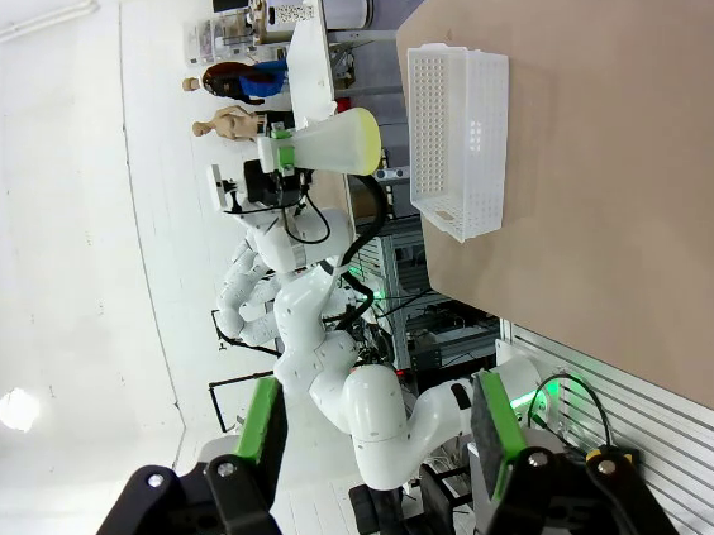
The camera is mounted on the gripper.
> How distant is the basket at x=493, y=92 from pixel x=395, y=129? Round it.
Approximately 2.9 m.
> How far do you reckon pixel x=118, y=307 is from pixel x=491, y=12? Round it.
Approximately 4.4 m.
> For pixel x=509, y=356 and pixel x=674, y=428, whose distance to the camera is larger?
Pixel x=509, y=356.
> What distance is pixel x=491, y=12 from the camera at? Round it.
Approximately 0.6 m.
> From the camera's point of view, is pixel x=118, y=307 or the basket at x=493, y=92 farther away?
Pixel x=118, y=307.
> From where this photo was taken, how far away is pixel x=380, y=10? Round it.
Approximately 3.2 m.
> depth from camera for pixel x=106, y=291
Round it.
Approximately 4.0 m.
